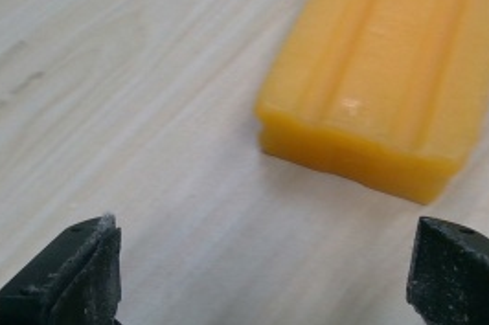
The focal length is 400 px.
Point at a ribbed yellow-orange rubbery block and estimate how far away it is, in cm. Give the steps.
Position in the image: (374, 94)
Edge pixels: (281, 51), (486, 104)
Apparent size = √((486 - 281)² + (104 - 51)²) = 212 px
Actual size ≈ 7.0 cm
Depth = focal length · actual size / apparent size = 400 · 7.0 / 212 = 13.2 cm
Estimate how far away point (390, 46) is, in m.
0.139
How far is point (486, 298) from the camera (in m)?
0.073
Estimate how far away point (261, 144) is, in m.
0.157
